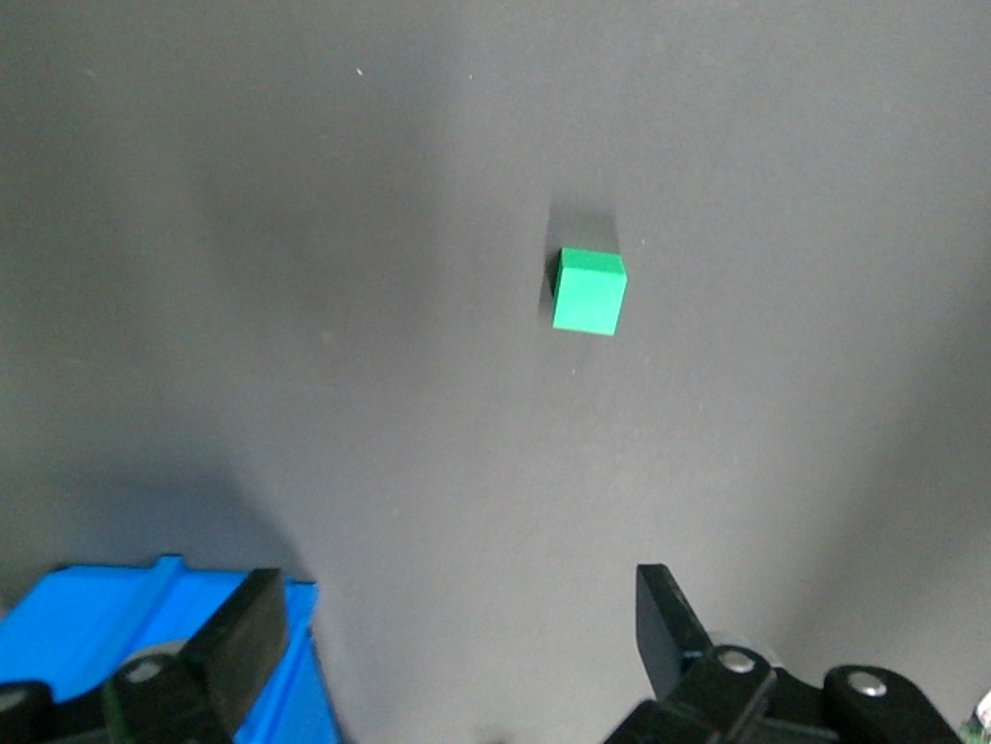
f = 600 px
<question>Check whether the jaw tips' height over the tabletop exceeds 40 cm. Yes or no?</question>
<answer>No</answer>
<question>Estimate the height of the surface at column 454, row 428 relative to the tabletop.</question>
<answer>Its height is 0.0 cm.</answer>
